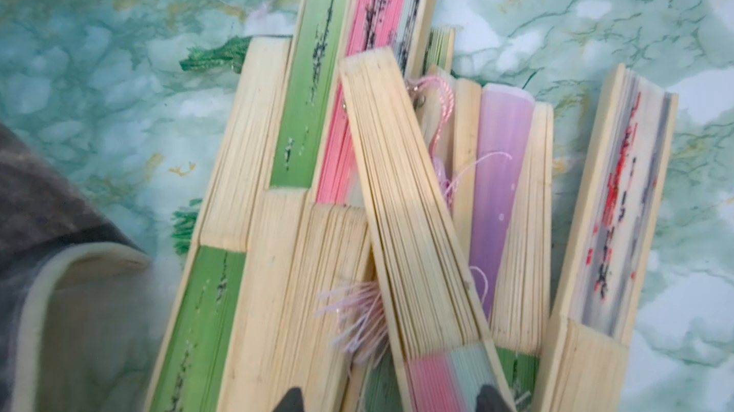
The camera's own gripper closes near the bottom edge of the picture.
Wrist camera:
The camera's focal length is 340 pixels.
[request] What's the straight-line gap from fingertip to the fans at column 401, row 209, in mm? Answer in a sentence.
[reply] Right now, the fans are 62 mm from the gripper tips.
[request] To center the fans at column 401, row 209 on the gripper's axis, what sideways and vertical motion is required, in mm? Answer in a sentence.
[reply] The in-plane displacement from the gripper axis to the fans at column 401, row 209 amounts to 8 mm right and 31 mm up.
